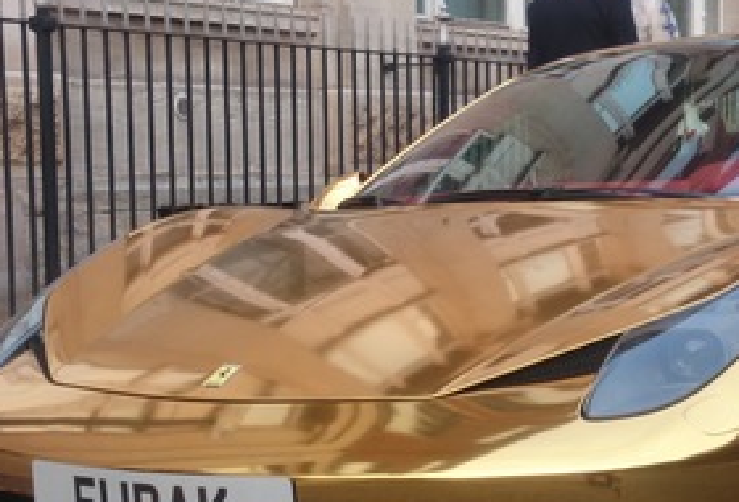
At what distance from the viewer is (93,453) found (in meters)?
2.80

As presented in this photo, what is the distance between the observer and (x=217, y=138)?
30.9 ft

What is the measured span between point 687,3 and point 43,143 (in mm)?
10527

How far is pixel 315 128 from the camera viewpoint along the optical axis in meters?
10.2

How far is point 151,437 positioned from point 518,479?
0.70 metres

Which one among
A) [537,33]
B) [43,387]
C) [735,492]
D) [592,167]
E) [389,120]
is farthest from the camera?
[389,120]

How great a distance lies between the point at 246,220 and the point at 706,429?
6.21ft

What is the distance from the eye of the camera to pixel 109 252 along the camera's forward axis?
4019mm

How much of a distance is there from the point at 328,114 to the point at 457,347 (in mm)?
7184

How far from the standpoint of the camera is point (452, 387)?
2.65 m

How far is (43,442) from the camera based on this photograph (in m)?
2.90

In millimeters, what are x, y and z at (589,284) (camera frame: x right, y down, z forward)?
(416, 62, 2920)

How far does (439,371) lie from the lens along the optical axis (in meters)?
2.71

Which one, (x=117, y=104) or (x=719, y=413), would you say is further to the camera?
(x=117, y=104)

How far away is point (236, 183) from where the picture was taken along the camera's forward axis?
30.9 feet

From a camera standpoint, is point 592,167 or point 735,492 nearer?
point 735,492

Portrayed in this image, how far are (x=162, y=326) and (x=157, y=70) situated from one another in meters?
6.41

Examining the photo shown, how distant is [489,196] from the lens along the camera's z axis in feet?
12.5

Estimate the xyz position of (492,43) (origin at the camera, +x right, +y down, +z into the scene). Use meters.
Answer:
(1.00, -1.68, 12.61)

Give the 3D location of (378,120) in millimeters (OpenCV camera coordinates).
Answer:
(64, -875, 10447)

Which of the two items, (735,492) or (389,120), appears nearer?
(735,492)

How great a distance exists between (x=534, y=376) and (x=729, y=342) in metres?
0.33

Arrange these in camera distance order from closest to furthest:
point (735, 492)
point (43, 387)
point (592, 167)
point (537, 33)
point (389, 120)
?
1. point (735, 492)
2. point (43, 387)
3. point (592, 167)
4. point (537, 33)
5. point (389, 120)
